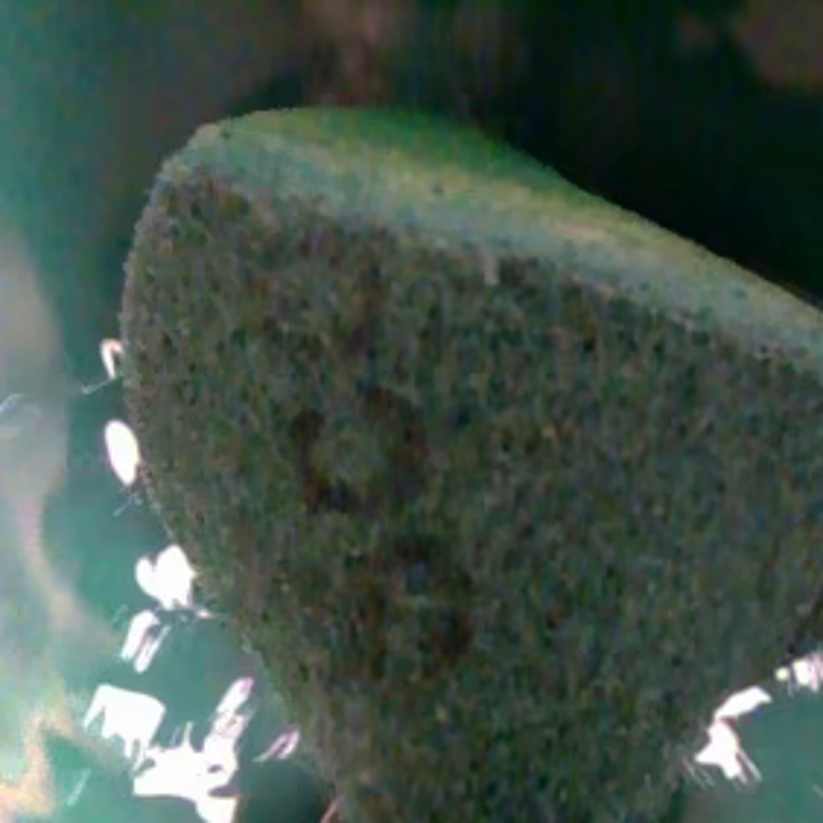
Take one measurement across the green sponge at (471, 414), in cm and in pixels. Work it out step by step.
Physical size ≈ 5.3 cm
Edge pixels: (239, 120), (708, 713)
Size in the image = √((708 - 239)² + (713 - 120)²) = 756 px
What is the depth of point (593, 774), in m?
0.062
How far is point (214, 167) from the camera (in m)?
0.064
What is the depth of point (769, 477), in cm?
6.2
